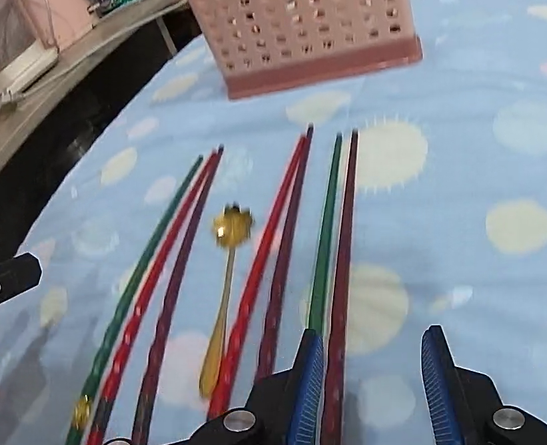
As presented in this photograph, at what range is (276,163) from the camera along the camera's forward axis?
292 mm

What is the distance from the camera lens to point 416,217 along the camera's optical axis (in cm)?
21.1

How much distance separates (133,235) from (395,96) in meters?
0.223

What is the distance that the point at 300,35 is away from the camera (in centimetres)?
32.8

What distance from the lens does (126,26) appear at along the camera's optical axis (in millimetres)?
591

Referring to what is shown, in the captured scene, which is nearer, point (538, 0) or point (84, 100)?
point (538, 0)

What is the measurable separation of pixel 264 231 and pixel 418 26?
11.02 inches

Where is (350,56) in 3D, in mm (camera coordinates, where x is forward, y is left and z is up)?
(330, -61, 143)

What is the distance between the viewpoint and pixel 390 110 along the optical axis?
282 mm

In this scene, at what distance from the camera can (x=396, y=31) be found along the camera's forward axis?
0.310 m

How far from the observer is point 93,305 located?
271 millimetres

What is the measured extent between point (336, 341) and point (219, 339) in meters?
0.064

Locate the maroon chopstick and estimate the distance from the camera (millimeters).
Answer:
[344,246], 217 millimeters

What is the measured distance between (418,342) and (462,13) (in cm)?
36.6

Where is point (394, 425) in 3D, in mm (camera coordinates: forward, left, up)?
(147, -45, -82)

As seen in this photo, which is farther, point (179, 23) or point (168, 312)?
point (179, 23)

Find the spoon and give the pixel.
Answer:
[230, 226]

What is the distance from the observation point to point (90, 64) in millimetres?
542

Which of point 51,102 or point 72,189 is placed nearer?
point 72,189
